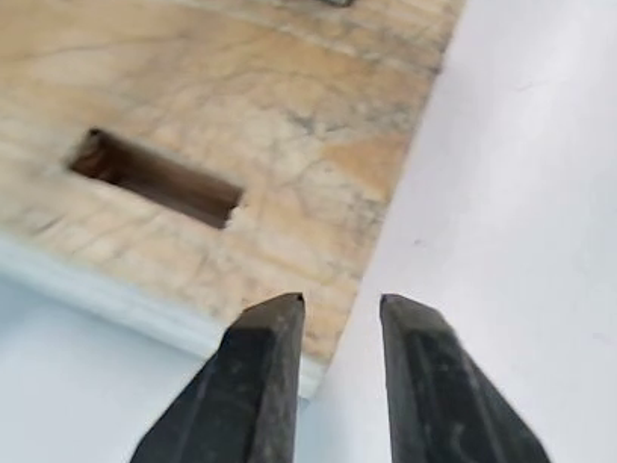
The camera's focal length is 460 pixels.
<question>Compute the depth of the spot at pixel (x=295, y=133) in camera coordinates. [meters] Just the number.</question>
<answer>0.13</answer>
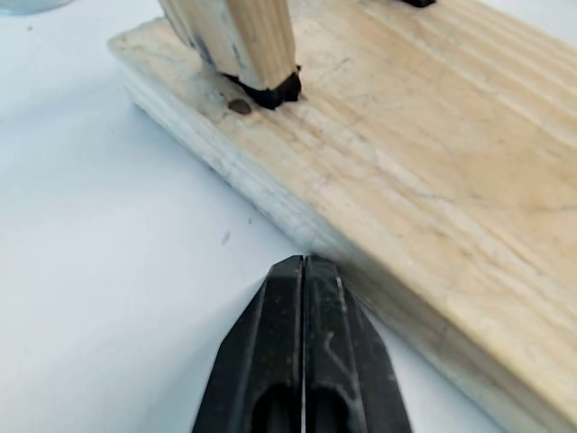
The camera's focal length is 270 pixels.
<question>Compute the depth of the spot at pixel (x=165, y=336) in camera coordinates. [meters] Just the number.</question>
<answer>0.09</answer>
